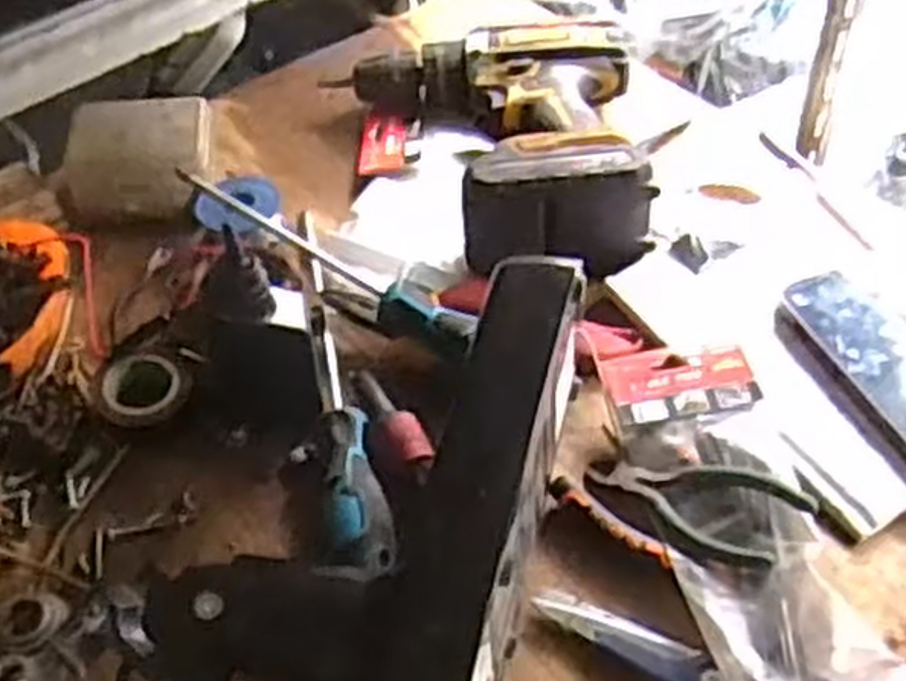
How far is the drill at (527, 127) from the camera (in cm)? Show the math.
Edge pixels: (360, 139), (665, 142)
Real size ≈ 20.2 cm
Apparent size = √((665 - 360)² + (142 - 139)²) = 305 px
Focal length ≈ 1120 px
Distance = focal length · real size / apparent size = 1120 · 20.2 / 305 = 74.2 cm
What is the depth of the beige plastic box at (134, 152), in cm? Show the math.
Edge pixels: (57, 170), (209, 169)
Real size ≈ 10.1 cm
Apparent size = √((209 - 57)² + (170 - 169)²) = 152 px
Distance = focal length · real size / apparent size = 1120 · 10.1 / 152 = 74.4 cm
